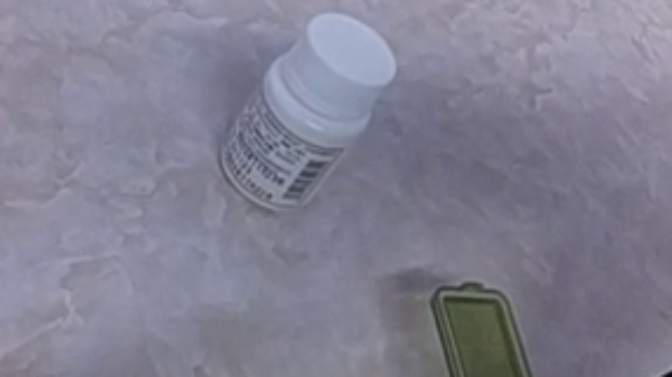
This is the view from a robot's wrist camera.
<question>If objects were handed over in order from the top of the image to the bottom, which of the lid @ (474, 319) or the small white bottle @ (307, 113) would be handed over first?</question>
<answer>the small white bottle</answer>
<question>Which side of the lid @ (474, 319), left or right as the camera sees it, would you poke so that it slides farther from the small white bottle @ (307, 113)?</question>
<answer>left</answer>
<question>Shove the small white bottle @ (307, 113) toward the lid @ (474, 319): does it go right or left in this picture?</question>
<answer>right</answer>
